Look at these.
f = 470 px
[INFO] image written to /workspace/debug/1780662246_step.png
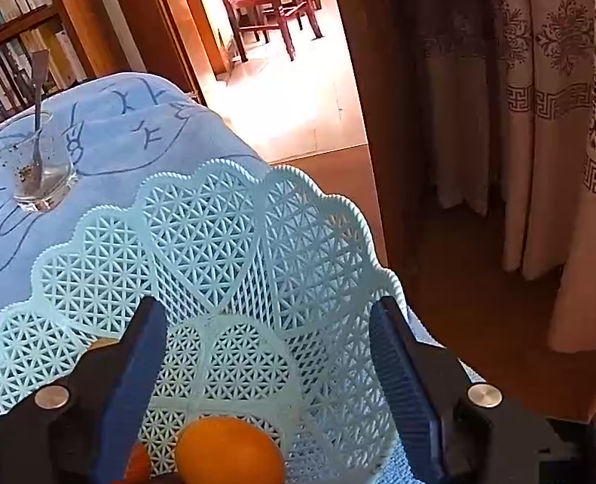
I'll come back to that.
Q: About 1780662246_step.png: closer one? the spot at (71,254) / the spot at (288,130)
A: The spot at (71,254), I think.
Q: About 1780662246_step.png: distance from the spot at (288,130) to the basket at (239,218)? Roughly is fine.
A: My estimate is 69in.
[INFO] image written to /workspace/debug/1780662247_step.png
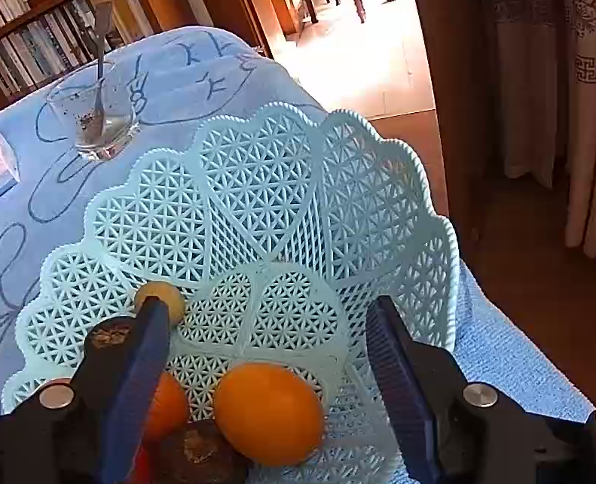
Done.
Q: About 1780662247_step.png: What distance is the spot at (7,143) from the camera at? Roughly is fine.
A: I'd say 18in.
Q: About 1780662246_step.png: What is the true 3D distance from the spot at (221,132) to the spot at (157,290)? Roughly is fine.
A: It's about 6in.
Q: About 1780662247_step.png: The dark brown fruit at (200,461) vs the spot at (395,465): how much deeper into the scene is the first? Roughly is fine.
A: Around 2in, I think.
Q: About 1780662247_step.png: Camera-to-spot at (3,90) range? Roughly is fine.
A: 55in or so.
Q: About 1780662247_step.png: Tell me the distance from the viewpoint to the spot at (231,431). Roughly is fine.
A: It's 6in away.
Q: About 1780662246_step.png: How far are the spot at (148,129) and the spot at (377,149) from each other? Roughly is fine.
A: I get 18in.
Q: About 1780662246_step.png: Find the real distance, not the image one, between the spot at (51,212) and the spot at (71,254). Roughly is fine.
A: About 6in, straight-line.
